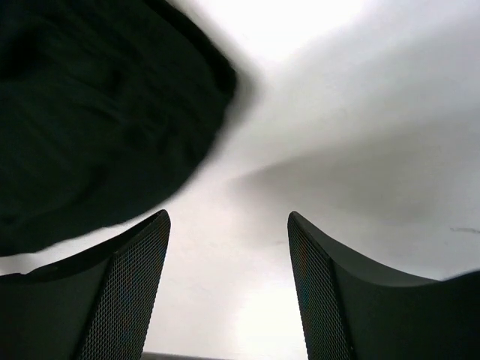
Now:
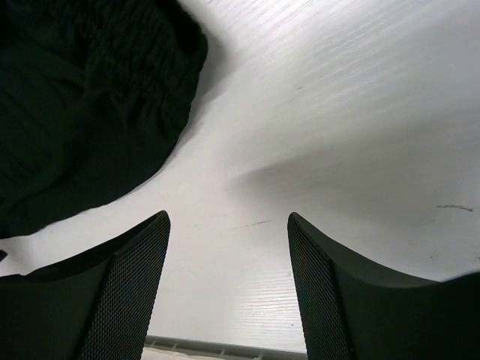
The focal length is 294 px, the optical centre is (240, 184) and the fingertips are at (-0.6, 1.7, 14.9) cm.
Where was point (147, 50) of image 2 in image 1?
[180, 83]
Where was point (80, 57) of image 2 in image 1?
[112, 89]
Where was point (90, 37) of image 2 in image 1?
[124, 70]
